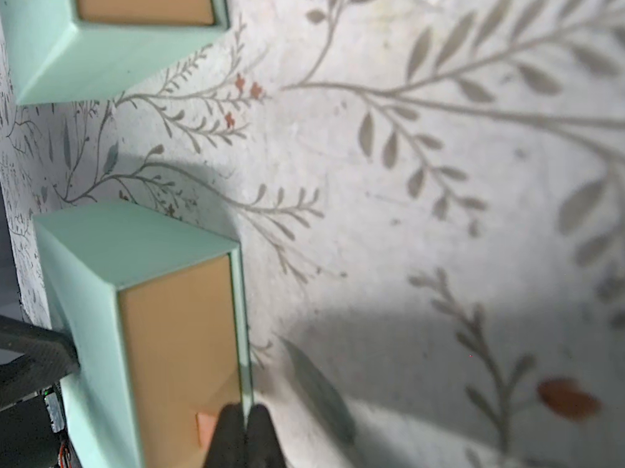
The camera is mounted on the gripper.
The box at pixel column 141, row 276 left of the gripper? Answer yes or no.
Yes.
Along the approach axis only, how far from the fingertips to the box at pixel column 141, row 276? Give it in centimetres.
The remaining forward travel before the fingers are even with the box at pixel column 141, row 276 is 1.8 centimetres.
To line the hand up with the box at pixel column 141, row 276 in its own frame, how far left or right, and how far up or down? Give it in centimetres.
The in-plane displacement from the gripper axis to the box at pixel column 141, row 276 amounts to 2.7 centimetres left and 2.6 centimetres up.
